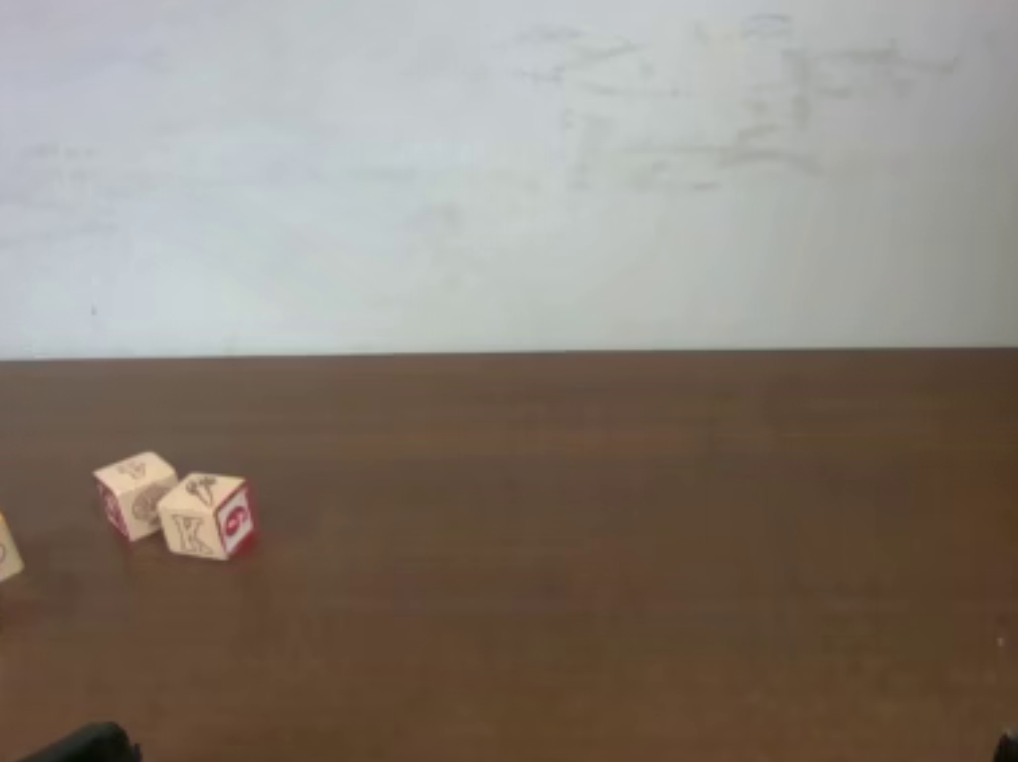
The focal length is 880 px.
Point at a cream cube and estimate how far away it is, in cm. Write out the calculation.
Pixel: (138, 480)
Endpoints: (126, 458), (155, 531)
Size in pixels = sqrt((155 - 126)^2 + (531 - 458)^2) = 79 px
Real size: about 4.0 cm
Distance from the camera = focal length * real size / size in pixels = 880 * 4.0 / 79 = 44.6 cm
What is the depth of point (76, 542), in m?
0.433
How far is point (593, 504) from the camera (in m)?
0.457
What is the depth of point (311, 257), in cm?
60.0
